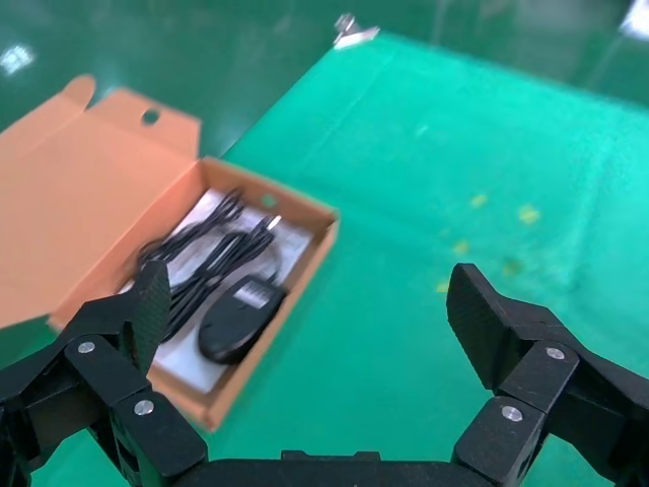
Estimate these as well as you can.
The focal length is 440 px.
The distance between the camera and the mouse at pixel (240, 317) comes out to 38.9 cm.
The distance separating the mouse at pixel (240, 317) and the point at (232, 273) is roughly 6.0 cm.
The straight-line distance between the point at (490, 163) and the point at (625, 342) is 22.7 cm.
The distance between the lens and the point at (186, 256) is 43.8 cm.
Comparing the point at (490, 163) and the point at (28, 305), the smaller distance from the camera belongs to the point at (28, 305).
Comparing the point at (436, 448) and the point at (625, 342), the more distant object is the point at (625, 342).
